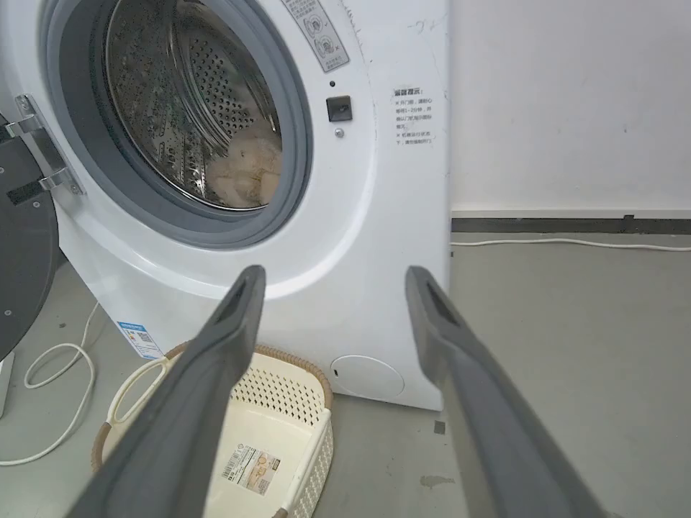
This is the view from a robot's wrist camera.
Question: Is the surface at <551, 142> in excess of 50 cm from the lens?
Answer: Yes.

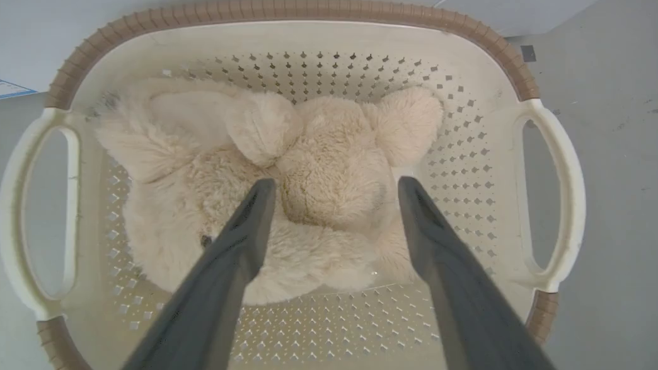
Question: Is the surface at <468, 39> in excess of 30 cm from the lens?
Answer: No.

